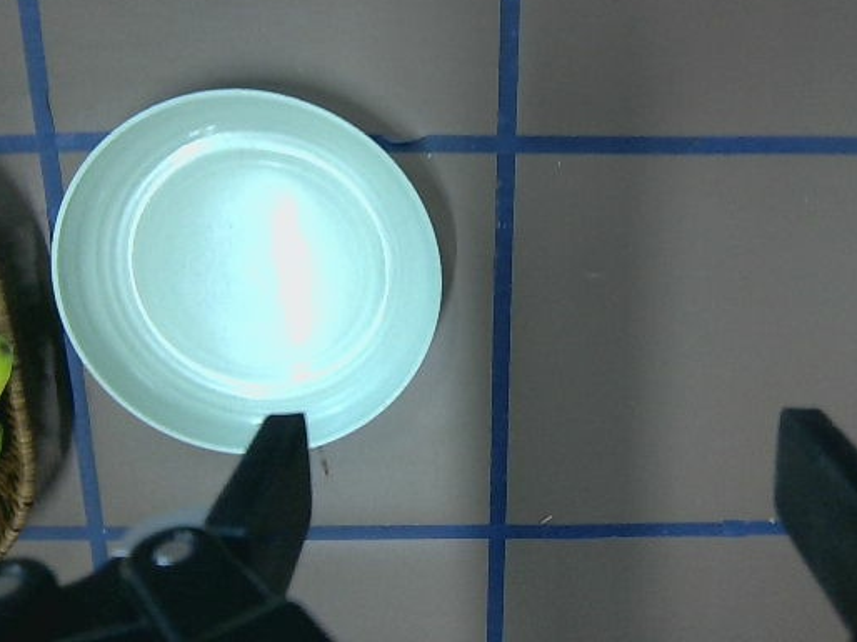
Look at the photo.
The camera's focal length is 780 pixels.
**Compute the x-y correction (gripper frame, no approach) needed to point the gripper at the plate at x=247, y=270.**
Left by 14.5 cm and down by 3.2 cm.

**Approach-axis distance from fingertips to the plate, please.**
25.7 cm.

